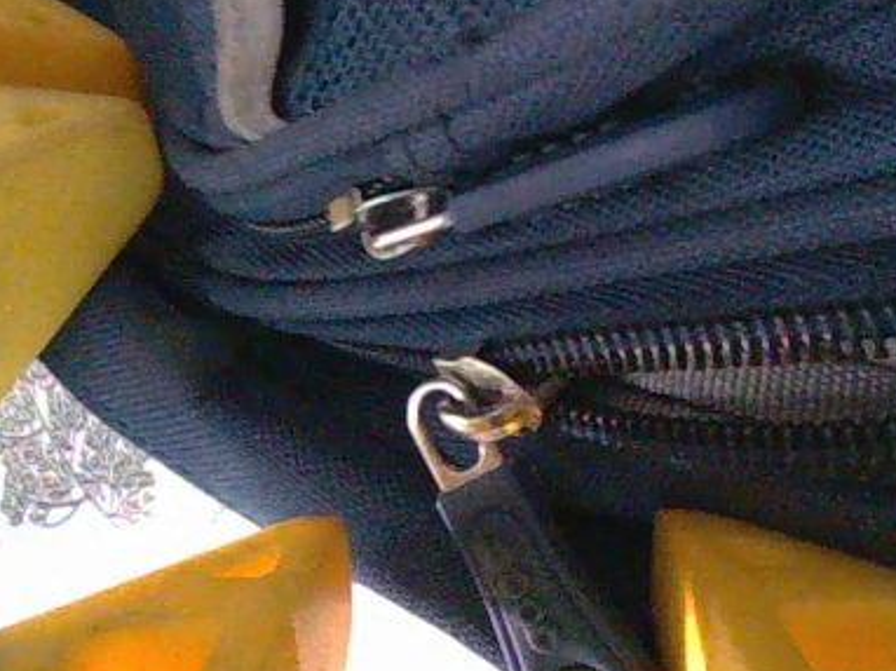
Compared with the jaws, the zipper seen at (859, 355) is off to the right.
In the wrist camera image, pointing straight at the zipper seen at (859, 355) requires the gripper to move up.
